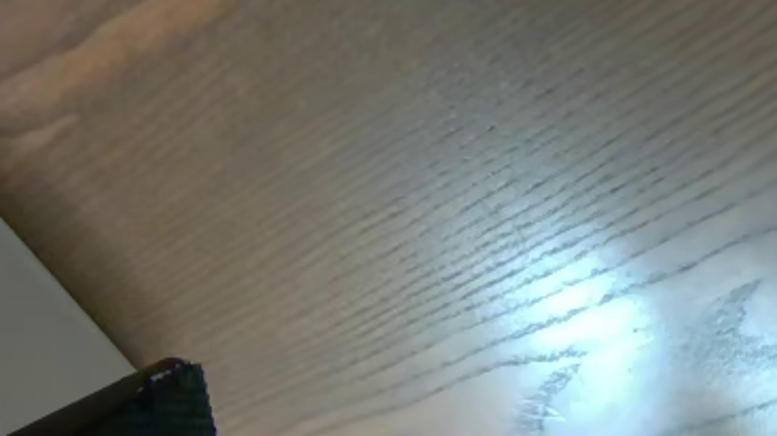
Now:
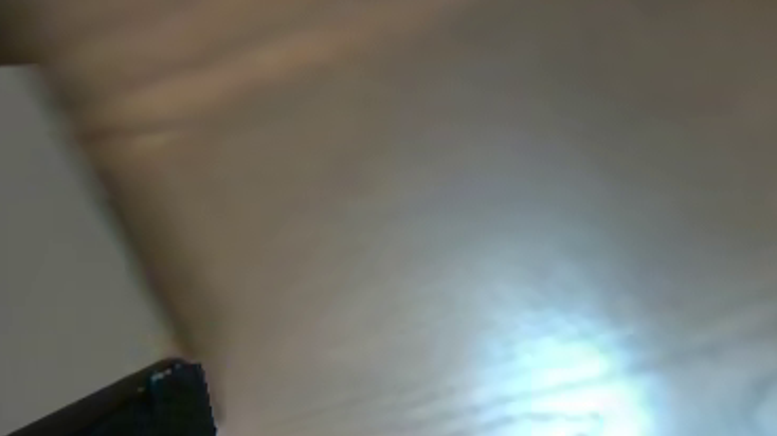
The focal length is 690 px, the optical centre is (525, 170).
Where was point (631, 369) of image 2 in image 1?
[601, 298]
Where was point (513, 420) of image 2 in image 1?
[488, 368]
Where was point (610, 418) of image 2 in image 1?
[588, 350]
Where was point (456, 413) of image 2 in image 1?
[428, 371]
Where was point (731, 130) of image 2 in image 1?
[672, 25]
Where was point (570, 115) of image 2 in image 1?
[491, 35]
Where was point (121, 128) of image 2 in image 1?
out of view
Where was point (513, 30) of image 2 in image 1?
out of view
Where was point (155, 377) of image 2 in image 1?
on the gripper
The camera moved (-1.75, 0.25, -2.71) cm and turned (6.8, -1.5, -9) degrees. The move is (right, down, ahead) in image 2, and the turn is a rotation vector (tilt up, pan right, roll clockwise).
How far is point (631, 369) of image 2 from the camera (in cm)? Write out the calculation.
Match in image 1: (601, 298)
Lens distortion: small
With the camera's turn undone = (601, 298) rotated by (-6.8, 1.5, 9) degrees = (594, 397)
Parallax in x = 594 − 631 = -37 px
Pixels from centre = 594 − 525 = 69 px
Depth = (focal length × move right − pixels from centre × move ahead) / parallax = (690 × (-1.75) − 69 × (-2.71)) / (-37) = (-1207.5 − (-186.99)) / (-37) = -1020.51 / (-37) = 27.6 cm
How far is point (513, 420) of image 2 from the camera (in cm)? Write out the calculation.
Match in image 1: (488, 368)
Lens distortion: small
With the camera's turn undone = (488, 368) rotated by (-6.8, 1.5, 9) degrees = (467, 452)
Parallax in x = 467 − 513 = -46 px
Pixels from centre = 467 − 525 = -58 px
Depth = (focal length × move right − pixels from centre × move ahead) / parallax = (690 × (-1.75) − (-58) × (-2.71)) / (-46) = (-1207.5 − 157.18) / (-46) = -1364.68 / (-46) = 29.7 cm
